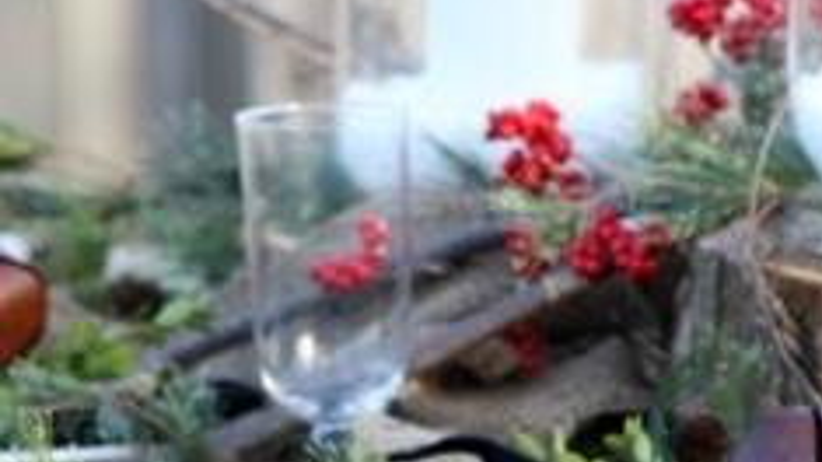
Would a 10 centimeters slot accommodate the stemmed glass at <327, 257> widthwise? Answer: yes
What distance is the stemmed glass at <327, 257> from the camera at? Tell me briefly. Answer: About 279 centimeters from the camera.
